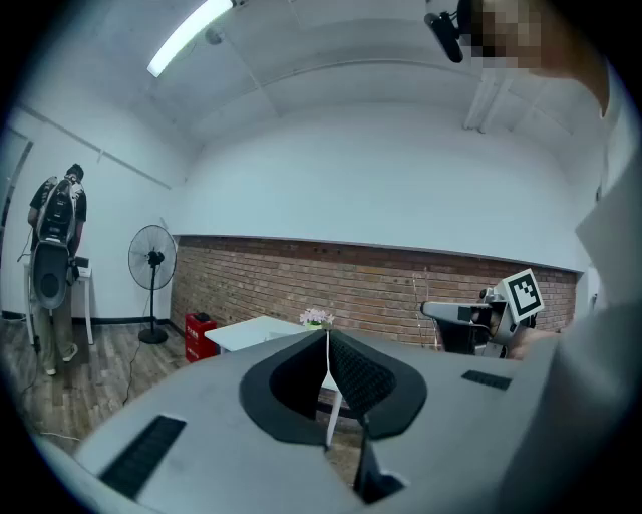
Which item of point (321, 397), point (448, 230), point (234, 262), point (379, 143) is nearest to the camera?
point (448, 230)

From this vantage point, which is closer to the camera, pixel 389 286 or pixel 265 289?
pixel 389 286

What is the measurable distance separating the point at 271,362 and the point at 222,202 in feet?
6.242

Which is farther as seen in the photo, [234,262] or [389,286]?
[234,262]

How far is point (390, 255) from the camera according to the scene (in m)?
1.076

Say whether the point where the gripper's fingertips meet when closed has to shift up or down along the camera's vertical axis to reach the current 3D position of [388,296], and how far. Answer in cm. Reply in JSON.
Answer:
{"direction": "down", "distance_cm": 23.7}

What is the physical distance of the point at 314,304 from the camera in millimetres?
1155

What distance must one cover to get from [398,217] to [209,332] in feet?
4.572

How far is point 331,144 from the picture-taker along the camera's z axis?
3.963 ft

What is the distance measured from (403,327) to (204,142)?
3.786 metres

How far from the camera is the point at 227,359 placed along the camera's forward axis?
0.183 feet

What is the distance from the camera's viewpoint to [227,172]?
1.548 meters

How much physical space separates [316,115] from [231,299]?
220.0 centimetres

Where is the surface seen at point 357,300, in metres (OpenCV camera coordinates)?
(0.258, 0.326, 1.079)

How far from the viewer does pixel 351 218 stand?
41.36 inches

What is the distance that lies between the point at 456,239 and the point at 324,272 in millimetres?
1001

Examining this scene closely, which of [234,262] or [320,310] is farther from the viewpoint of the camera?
[234,262]

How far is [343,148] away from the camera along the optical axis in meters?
1.163

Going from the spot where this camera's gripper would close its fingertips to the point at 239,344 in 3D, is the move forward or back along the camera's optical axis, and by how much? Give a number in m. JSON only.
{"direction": "forward", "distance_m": 0.549}

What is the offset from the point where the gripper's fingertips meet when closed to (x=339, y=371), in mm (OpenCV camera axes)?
(3, 22, -25)

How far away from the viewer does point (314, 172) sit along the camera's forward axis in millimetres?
1199

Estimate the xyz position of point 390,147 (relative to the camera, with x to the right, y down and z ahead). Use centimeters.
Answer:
(56.8, -91.7, 104.2)

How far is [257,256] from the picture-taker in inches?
54.06

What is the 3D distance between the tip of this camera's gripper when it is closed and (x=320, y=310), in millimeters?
1088

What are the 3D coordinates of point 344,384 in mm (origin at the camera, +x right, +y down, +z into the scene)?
(14, 80, 77)

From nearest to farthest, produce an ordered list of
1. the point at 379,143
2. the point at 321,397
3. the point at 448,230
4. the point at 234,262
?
the point at 448,230, the point at 321,397, the point at 379,143, the point at 234,262

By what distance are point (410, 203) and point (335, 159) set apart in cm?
72.0
